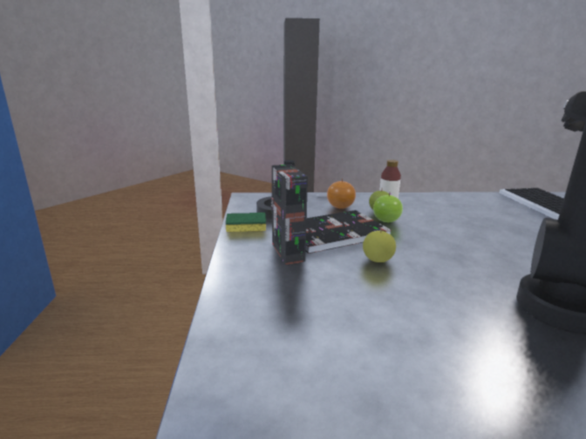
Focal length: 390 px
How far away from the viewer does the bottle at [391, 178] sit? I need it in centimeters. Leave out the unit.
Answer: 103.4
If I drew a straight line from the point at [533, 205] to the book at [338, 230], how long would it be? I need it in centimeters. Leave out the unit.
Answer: 58.6
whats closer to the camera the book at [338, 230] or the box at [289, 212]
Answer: box
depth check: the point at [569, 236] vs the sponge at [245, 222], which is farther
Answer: sponge at [245, 222]
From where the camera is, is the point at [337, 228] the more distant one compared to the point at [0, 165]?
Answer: No
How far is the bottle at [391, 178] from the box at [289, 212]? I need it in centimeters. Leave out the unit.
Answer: 43.3
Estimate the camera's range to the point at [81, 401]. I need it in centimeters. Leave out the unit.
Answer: 153.0
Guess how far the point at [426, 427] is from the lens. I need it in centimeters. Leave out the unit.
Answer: 41.6
